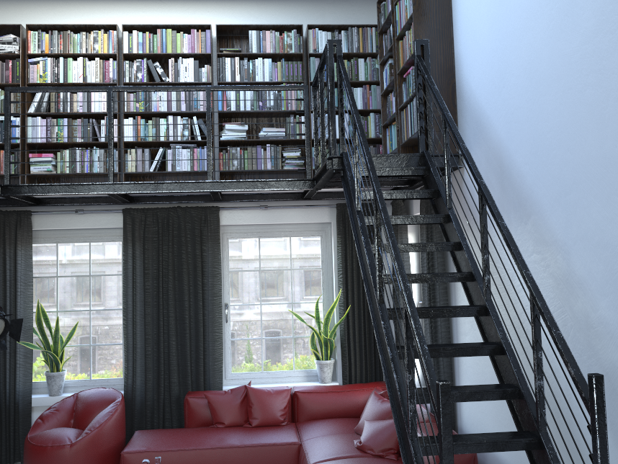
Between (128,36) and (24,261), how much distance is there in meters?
2.37

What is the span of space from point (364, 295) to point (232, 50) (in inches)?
108

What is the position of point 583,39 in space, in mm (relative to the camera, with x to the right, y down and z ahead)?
(1229, -859, 2851)

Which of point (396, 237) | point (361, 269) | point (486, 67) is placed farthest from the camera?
point (396, 237)

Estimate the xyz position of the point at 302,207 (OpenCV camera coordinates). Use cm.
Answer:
(-7, -25, 636)

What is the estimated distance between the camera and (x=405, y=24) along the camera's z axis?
4800 mm

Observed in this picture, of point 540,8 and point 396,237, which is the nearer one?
point 540,8

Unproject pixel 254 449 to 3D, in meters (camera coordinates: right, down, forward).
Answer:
(-0.44, 1.76, 5.21)

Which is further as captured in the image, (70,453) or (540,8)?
(70,453)

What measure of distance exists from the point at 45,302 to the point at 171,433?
6.32 ft

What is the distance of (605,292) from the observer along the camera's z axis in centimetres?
276

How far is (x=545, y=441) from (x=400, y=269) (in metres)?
0.93

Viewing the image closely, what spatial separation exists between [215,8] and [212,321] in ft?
10.4

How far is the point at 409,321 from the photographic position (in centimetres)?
272

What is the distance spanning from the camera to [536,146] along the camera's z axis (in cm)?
335

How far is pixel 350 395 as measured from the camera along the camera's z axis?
5.98 meters

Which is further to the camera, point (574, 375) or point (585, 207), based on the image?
point (585, 207)

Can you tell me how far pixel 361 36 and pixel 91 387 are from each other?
4.38m

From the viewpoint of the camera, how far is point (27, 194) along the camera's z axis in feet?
17.3

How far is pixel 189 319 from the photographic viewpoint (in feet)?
20.2

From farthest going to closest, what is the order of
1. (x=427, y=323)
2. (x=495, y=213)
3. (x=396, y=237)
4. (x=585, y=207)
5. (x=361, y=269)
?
1. (x=396, y=237)
2. (x=427, y=323)
3. (x=361, y=269)
4. (x=495, y=213)
5. (x=585, y=207)

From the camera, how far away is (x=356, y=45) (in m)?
6.32

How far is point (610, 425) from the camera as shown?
9.05 ft
